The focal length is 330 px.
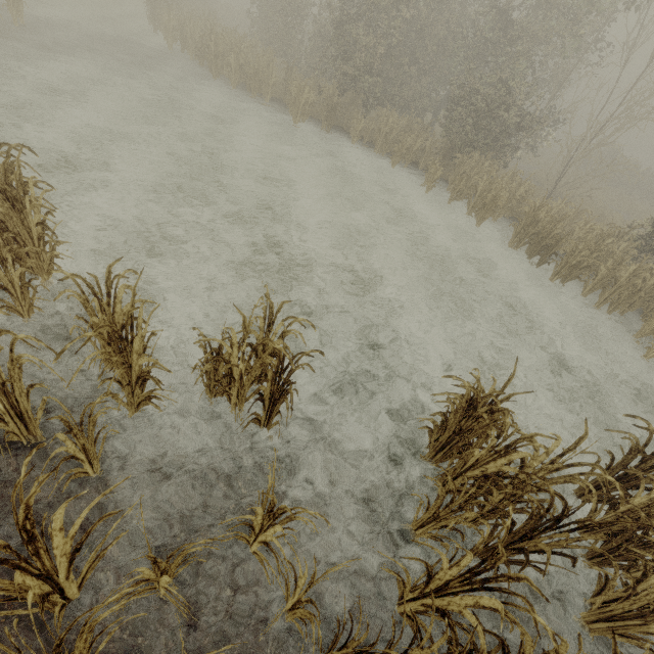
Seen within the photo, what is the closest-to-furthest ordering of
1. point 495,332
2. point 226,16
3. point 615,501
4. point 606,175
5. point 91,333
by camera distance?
point 91,333
point 615,501
point 495,332
point 606,175
point 226,16

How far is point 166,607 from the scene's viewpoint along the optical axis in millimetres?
2934

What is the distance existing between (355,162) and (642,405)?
12733 millimetres

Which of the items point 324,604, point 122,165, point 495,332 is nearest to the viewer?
point 324,604

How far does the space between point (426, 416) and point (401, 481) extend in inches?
52.0

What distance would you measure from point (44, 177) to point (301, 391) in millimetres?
7406

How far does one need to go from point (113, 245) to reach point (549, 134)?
24.3 metres

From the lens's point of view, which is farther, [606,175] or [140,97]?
[606,175]

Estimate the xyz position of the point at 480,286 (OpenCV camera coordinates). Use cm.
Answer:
(443, -116, 943)

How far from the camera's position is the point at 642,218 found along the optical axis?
24.8m

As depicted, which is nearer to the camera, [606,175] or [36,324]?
[36,324]

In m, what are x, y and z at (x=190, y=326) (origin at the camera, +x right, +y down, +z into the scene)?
(-2.23, -0.01, 5.35)

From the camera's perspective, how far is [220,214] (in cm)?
813

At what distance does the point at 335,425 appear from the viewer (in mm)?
4816

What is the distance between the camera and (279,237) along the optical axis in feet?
26.8

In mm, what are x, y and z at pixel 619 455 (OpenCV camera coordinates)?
(5501, 2410, 6145)

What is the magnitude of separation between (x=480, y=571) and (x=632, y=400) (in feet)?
25.3

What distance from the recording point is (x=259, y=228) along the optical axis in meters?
8.19

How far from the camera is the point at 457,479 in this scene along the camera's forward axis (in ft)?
13.8

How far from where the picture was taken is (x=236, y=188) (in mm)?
9391

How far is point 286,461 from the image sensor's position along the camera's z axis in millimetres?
4223

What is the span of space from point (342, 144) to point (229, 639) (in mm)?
17252

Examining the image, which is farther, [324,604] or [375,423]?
[375,423]
